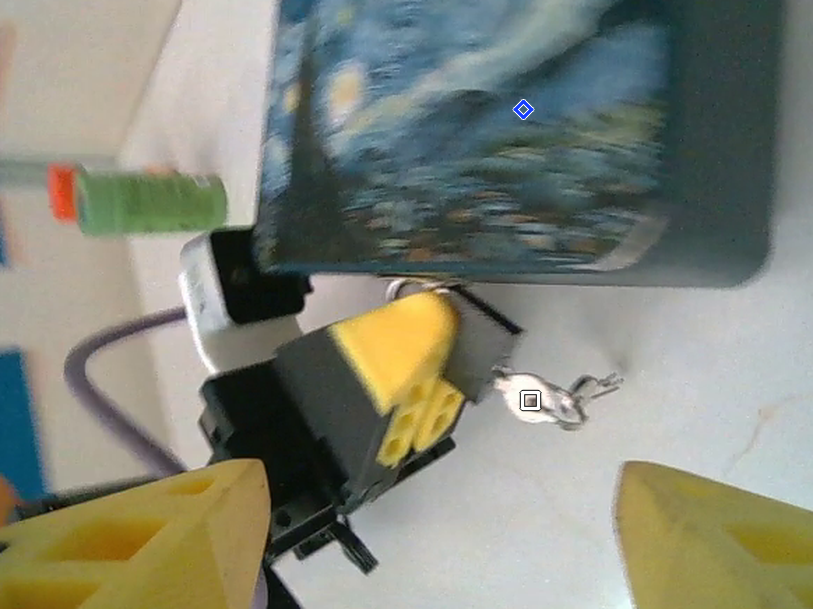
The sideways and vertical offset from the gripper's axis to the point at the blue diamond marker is 1.9 centimetres right and 5.2 centimetres up.
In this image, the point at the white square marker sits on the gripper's right.
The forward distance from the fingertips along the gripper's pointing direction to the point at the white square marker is 7.5 centimetres.
